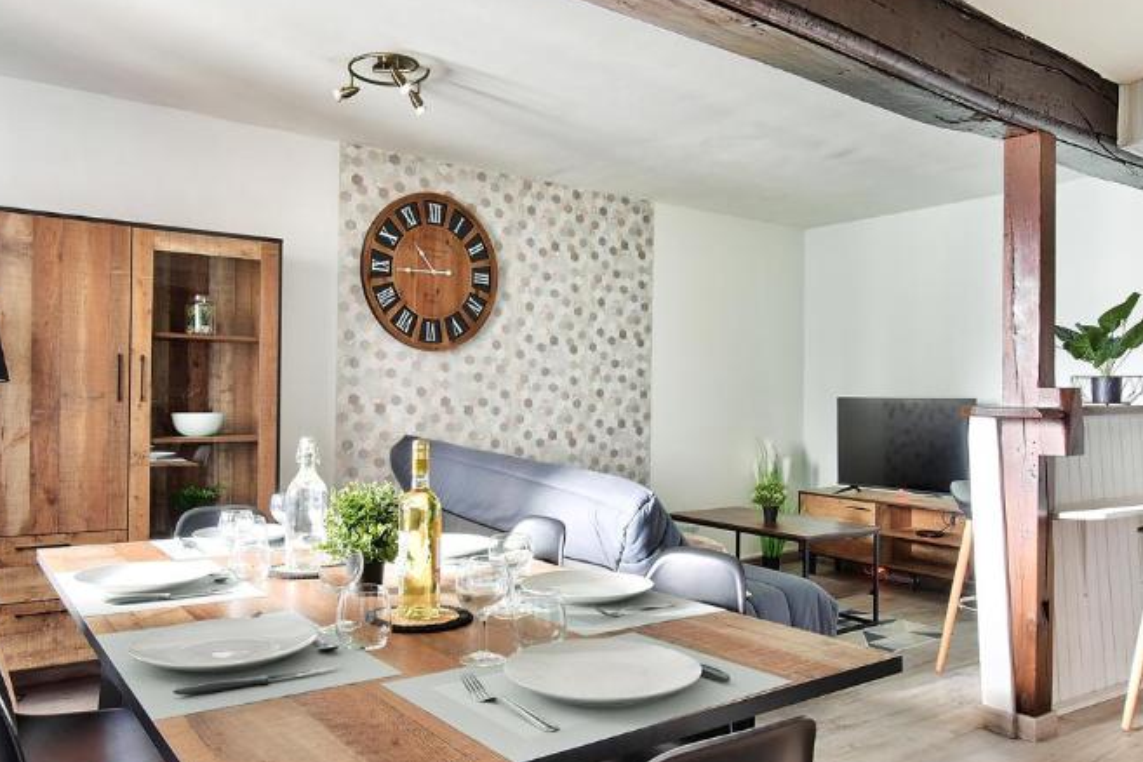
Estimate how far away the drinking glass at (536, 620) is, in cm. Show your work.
Edges: (521, 589), (521, 650)
Real span parallel to the image plane ~ 10.3 cm
Apparent span = 650 - 589 = 61 px
Focal length ~ 930 px
Depth = focal length * real span / apparent span = 930 * 10.3 / 61 = 157.0 cm
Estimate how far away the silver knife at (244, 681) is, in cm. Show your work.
Edges: (174, 693), (335, 670)
Real span parallel to the image plane ~ 22.7 cm
Apparent span = sqrt((335 - 174)**2 + (693 - 670)**2) = 163 px
Depth = focal length * real span / apparent span = 930 * 22.7 / 163 = 129.5 cm
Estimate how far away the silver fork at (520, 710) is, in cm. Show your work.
Edges: (463, 673), (556, 732)
Real span parallel to the image plane ~ 14.7 cm
Apparent span = sqrt((556 - 463)**2 + (732 - 673)**2) = 110 px
Depth = focal length * real span / apparent span = 930 * 14.7 / 110 = 124.3 cm
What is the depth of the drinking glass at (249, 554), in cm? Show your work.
Edges: (264, 521), (255, 589)
Real span parallel to the image plane ~ 15.7 cm
Apparent span = sqrt((264 - 255)**2 + (589 - 521)**2) = 69 px
Depth = focal length * real span / apparent span = 930 * 15.7 / 69 = 211.6 cm
